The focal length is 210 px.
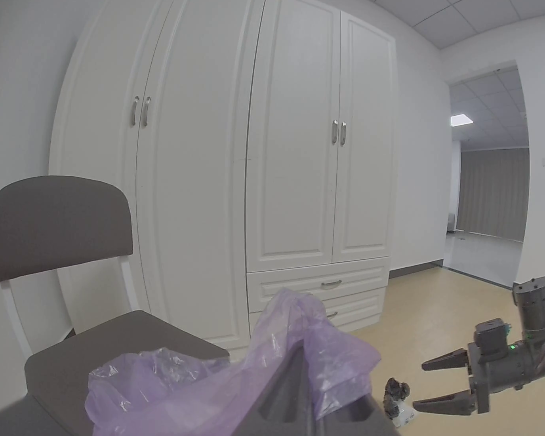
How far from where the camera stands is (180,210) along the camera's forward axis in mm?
736

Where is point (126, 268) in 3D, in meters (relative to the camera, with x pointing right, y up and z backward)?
(-0.428, -0.133, -0.530)

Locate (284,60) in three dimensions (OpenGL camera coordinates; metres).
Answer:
(0.026, 0.675, -0.769)

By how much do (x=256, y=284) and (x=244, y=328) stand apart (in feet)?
0.72

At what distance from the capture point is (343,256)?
0.94m

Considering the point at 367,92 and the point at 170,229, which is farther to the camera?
the point at 367,92

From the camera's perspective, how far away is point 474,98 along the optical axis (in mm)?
2337

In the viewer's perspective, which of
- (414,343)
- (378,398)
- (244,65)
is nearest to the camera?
(378,398)

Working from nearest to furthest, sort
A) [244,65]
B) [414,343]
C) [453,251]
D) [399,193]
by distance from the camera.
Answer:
[244,65] → [414,343] → [399,193] → [453,251]

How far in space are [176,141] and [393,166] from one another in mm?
1020

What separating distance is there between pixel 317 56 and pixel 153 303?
1.26 m

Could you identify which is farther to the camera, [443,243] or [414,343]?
[443,243]

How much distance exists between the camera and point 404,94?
5.211ft

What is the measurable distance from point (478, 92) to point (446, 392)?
445.2 centimetres

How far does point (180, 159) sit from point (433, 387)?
135.2 centimetres

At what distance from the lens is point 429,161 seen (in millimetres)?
1757

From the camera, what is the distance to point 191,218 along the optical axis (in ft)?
2.45

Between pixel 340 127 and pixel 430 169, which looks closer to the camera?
pixel 340 127

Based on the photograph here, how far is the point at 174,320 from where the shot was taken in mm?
756

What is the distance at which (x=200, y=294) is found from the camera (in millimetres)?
779

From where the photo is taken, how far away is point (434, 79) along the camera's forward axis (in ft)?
5.56

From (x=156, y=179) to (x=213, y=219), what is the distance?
25.2cm

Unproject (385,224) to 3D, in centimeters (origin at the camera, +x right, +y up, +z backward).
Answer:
(60.1, -2.6, -99.1)
